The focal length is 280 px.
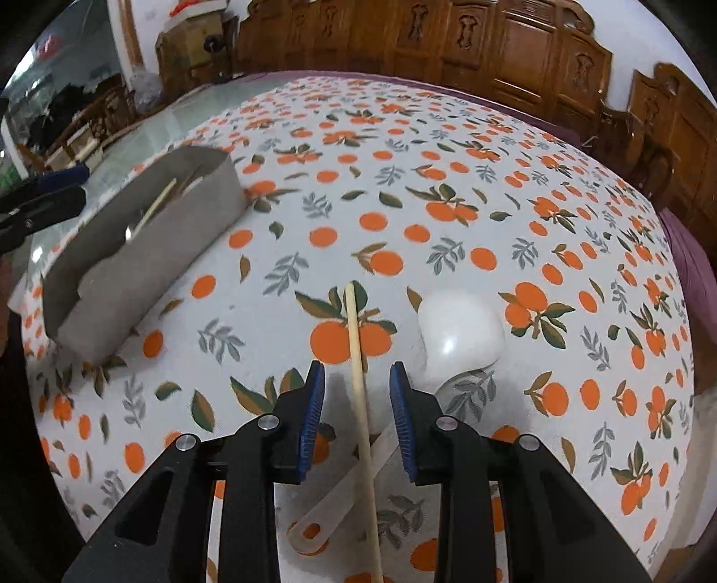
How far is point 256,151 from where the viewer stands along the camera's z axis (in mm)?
285

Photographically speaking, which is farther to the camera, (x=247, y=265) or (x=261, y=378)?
(x=247, y=265)

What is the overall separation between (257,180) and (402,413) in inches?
10.04

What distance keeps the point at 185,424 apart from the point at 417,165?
0.293 meters

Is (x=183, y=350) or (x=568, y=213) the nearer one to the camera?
(x=183, y=350)

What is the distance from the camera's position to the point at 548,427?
0.119 m

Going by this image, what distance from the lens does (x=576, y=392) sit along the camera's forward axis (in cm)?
12.7

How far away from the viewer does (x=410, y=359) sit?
0.483ft

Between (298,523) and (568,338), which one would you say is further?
(568,338)

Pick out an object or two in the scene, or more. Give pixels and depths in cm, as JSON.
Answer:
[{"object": "white spoon", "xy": [462, 332], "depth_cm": 13.5}, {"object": "tablecloth", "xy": [403, 180], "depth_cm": 23.7}, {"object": "pale wooden chopstick", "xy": [356, 341], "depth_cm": 15.0}]

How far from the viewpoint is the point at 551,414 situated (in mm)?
123

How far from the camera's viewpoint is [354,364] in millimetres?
144

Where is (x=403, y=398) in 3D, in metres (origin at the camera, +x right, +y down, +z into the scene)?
(0.017, 0.034, 0.092)

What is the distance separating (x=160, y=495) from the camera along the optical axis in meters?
0.042

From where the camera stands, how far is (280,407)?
8.5 centimetres

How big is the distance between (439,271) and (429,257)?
14 millimetres

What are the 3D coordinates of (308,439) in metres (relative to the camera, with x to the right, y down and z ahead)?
(-0.014, 0.041, 0.075)

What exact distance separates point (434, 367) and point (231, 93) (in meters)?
0.822
